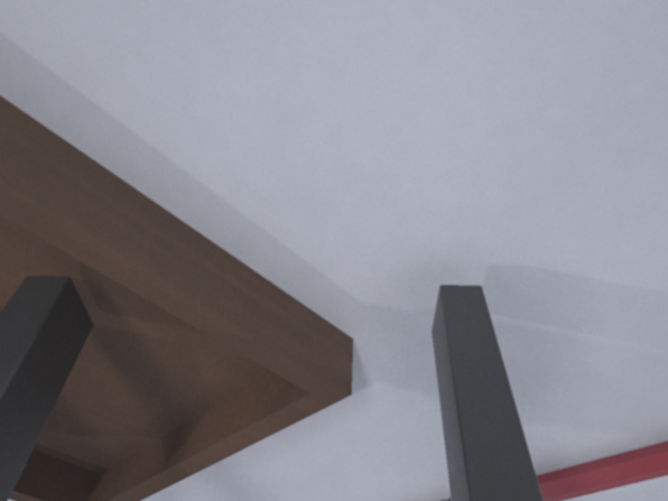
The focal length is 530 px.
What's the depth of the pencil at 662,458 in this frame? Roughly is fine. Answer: approx. 14 cm
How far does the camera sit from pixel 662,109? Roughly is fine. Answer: approx. 8 cm
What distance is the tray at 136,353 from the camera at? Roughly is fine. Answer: approx. 12 cm
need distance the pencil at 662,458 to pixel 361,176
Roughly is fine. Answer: approx. 12 cm
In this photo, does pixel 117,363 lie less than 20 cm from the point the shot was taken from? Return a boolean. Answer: true
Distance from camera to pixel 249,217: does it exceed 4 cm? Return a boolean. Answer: true
